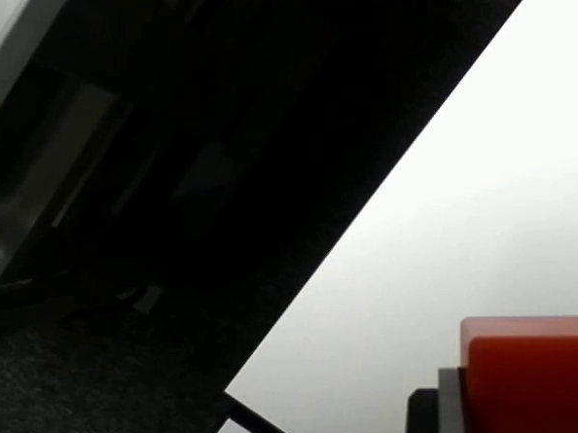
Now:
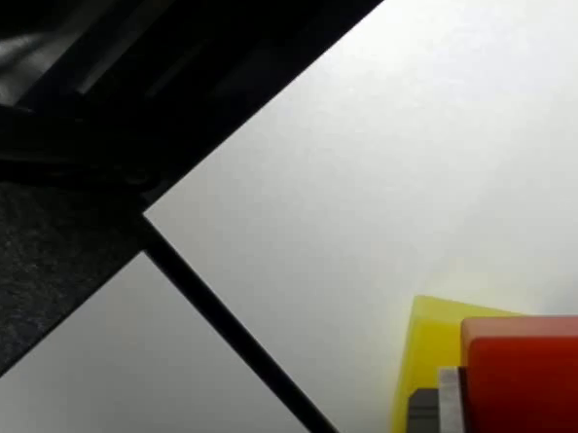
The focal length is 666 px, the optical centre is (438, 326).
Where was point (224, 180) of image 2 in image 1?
[281, 351]
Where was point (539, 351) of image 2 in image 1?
moved
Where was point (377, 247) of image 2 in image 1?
[410, 373]
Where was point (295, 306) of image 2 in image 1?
[356, 432]
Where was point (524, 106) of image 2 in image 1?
[499, 243]
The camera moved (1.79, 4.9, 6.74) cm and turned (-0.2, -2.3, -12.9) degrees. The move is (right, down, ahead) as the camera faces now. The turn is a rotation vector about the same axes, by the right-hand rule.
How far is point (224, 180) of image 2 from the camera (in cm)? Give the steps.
Same point in image 1: (281, 351)
Lens distortion: small
With the camera's turn undone = (281, 351) rotated by (0.2, 2.3, 12.9) degrees = (307, 316)
Parallax in y = 316 - 180 = 136 px
Pixels from centre = 316 - 326 = -10 px
Depth = (focal length * move down - pixels from centre * move ahead) / parallax = (666 * 4.9 - (-10) * 6.74) / 136 = (3263.4 - (-67.4)) / 136 = 3330.8 / 136 = 24.5 cm
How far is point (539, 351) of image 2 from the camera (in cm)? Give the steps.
Same point in image 1: it moved, so can't triangulate
Depth ≈ 14.6 cm
